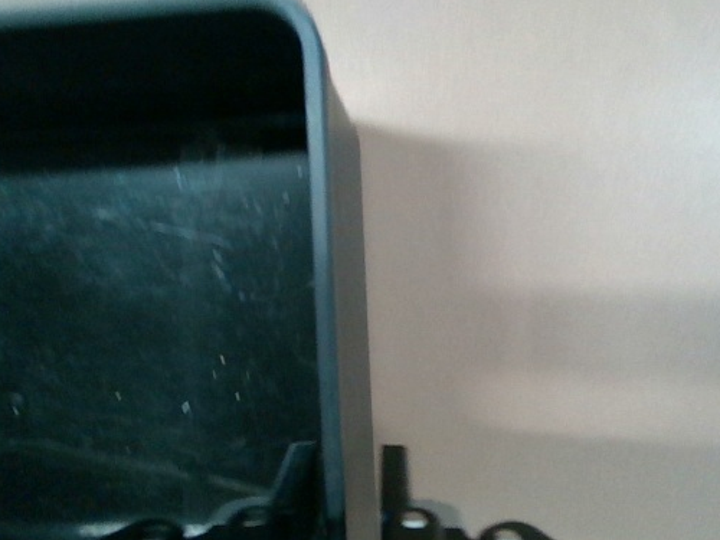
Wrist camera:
Input: dist pixel (579, 39) to the box seen at (333, 293) in metres?
Output: approximately 0.140 meters
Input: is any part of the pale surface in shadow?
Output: yes, there are soft shadows on it.
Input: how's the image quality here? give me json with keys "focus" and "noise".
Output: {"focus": "soft", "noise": "grainy"}
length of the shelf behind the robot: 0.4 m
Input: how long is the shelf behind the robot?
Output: the shelf behind the robot is 0.4 m long.
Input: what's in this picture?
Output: a dark, scuffed plastic bin or tray sits on a pale surface, with black gripper fingers at the bottom edge.
Input: i need the depth for pixel (579, 39)
Report lengths in metres.
Output: approximately 0.191 meters
Input: Tell me the distance from the camera to the box seen at (333, 293). Report lengths in metres.
Output: approximately 0.117 meters
